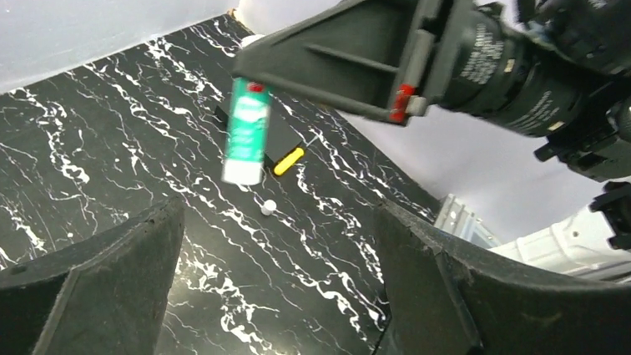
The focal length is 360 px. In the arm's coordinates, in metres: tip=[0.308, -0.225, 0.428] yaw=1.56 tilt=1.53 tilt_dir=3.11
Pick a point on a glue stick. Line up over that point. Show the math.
Glue stick: pixel (250, 103)
Spot straight below the gripper: (146, 354)
Gap right in the image ~ -0.012 m, after correcting for the viewing angle (in raw pixels, the point is right of the landing spot)
Gap up in the image ~ 0.058 m
Image right, in the arm's axes = (cos(yaw), sin(yaw)) = (cos(1.56), sin(1.56)) = (0.011, 1.000)
Image up, in the arm's axes = (-sin(yaw), cos(yaw)) = (-1.000, 0.011)
Move = gap right * image right + gap up * image up = -0.012 * (0.011, 1.000) + 0.058 * (-1.000, 0.011) = (-0.058, -0.011) m
Goal = tip + move = (0.308, -0.225) + (-0.058, -0.011) = (0.250, -0.236) m
Distance to move = sqrt((-0.058)**2 + (-0.011)**2) = 0.059 m
Lined up to begin with (within 0.02 m)? 0.059 >= 0.02, so no
